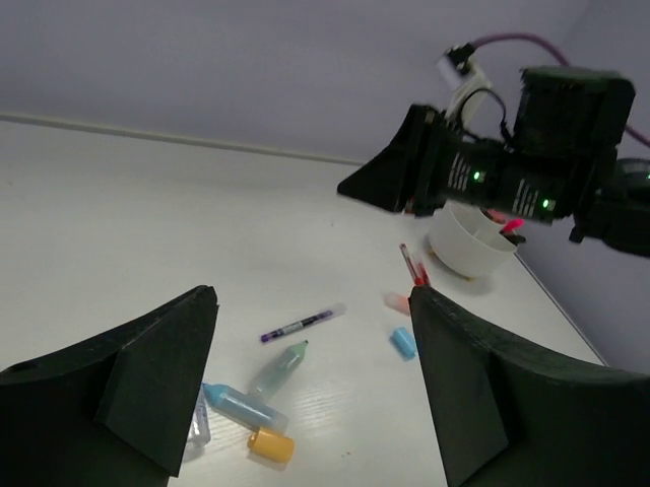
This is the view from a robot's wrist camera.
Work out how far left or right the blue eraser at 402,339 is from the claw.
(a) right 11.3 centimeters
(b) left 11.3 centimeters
a
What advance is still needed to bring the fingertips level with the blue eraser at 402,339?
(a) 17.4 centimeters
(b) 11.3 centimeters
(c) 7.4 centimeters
a
